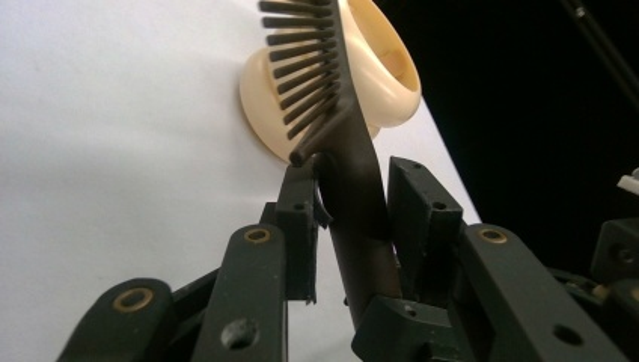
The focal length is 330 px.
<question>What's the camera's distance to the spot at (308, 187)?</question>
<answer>~86 mm</answer>
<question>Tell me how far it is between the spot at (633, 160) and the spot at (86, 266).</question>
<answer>~1249 mm</answer>
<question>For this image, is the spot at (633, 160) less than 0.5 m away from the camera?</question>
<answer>no</answer>
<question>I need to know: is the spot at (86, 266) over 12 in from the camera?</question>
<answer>no</answer>
